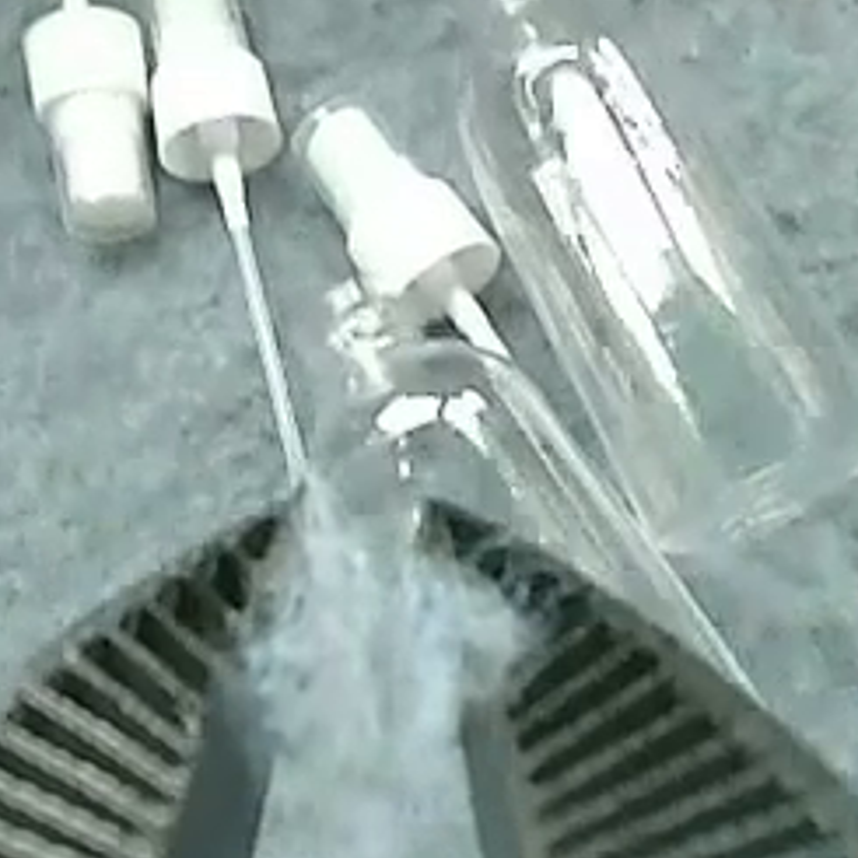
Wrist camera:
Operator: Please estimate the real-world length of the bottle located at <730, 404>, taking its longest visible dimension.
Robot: About 105 mm.
